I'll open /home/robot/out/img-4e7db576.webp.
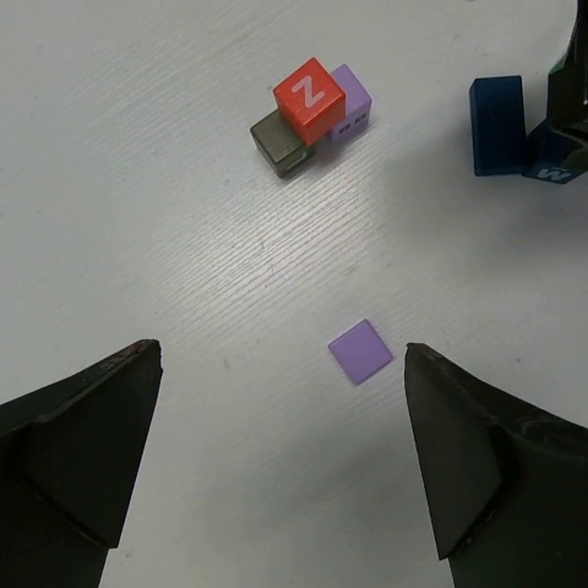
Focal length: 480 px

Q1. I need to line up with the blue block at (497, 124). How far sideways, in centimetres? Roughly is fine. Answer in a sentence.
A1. In the left-right direction, the blue block at (497, 124) is displaced from the claw by 13 cm right.

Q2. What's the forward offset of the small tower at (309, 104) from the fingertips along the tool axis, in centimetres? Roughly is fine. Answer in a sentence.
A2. In the gripper's forward direction, the gap from the tips to the small tower at (309, 104) measures 17 cm.

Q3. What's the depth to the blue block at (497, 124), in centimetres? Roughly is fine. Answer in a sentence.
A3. The camera is separated from the blue block at (497, 124) by 30 cm.

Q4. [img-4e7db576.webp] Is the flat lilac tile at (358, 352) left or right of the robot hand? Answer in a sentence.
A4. In the photo, the flat lilac tile at (358, 352) is found to the right of the gripper.

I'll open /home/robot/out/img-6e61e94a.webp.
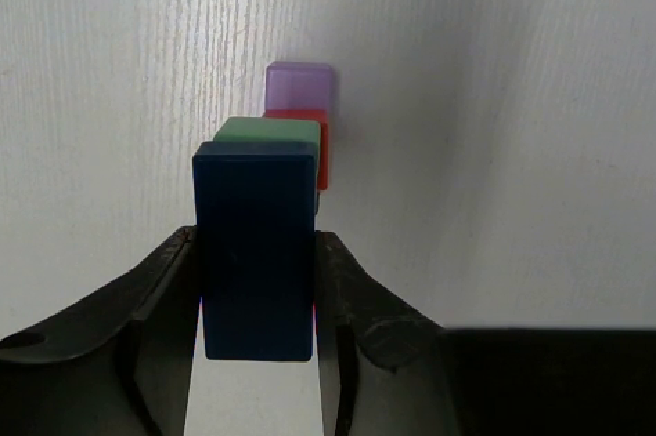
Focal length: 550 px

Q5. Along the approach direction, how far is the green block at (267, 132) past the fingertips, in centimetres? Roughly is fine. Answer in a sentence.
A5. The fingertips would come level with the green block at (267, 132) after a forward move of 3 cm.

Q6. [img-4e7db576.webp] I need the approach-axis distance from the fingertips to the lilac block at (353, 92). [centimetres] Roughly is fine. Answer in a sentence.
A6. The axial distance from the jaws to the lilac block at (353, 92) is 20 cm.

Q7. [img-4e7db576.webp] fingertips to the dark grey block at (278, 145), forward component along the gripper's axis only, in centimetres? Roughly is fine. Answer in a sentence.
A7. For the fingertips to be even with the dark grey block at (278, 145), the arm must advance 18 cm.

